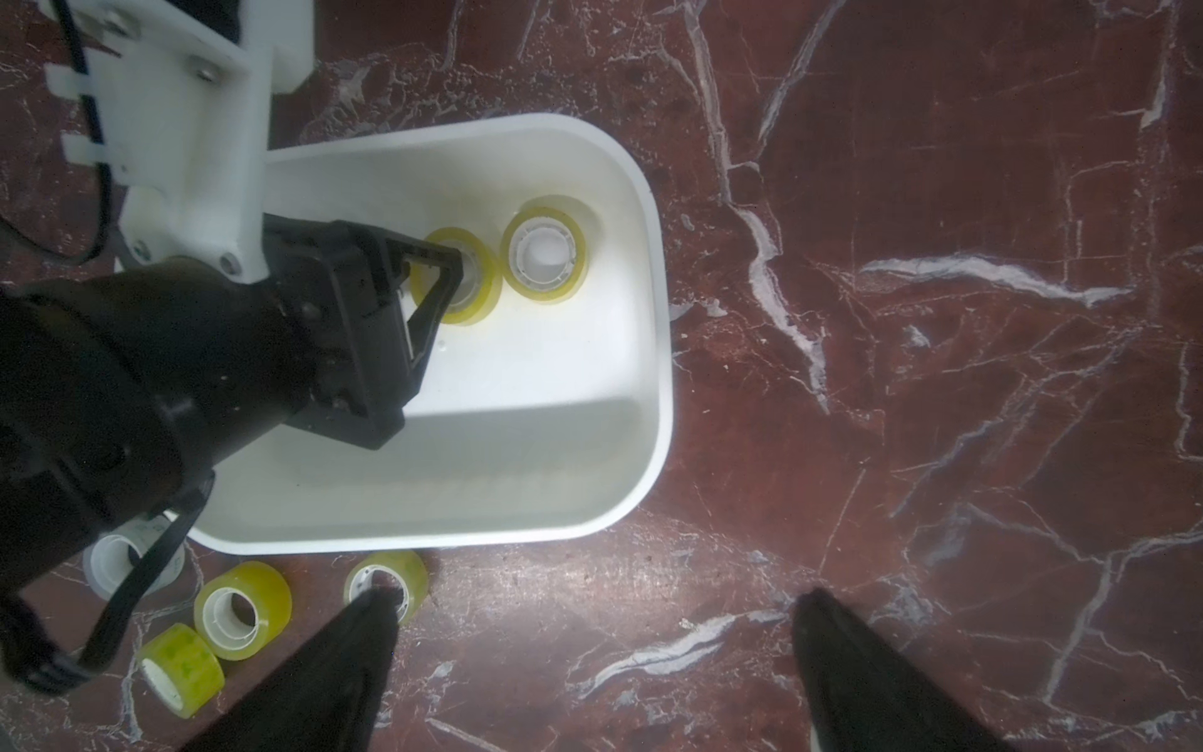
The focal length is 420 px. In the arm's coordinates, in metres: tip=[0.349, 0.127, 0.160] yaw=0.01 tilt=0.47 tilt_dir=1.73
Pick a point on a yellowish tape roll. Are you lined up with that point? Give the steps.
Yellowish tape roll: pixel (235, 638)
Where the gripper would land: (608, 494)
Offset right in the image: about -0.225 m
Offset up in the image: about -0.103 m
Image right, in the arm's axes = (cos(yaw), sin(yaw)) = (cos(0.01), sin(0.01)) = (1.000, 0.010)
Image up, in the arm's axes = (-sin(yaw), cos(yaw)) = (-0.010, 1.000)
Move = offset right * image right + offset up * image up = -0.225 * (1.000, 0.010) + (-0.103) * (-0.010, 1.000) = (-0.224, -0.105) m
New position = tip + move = (0.349, 0.127) + (-0.224, -0.105) = (0.125, 0.022) m
Distance to move = sqrt((-0.224)^2 + (-0.105)^2) = 0.247 m
Lined up (within 0.02 m)? 0.247 >= 0.02, so no
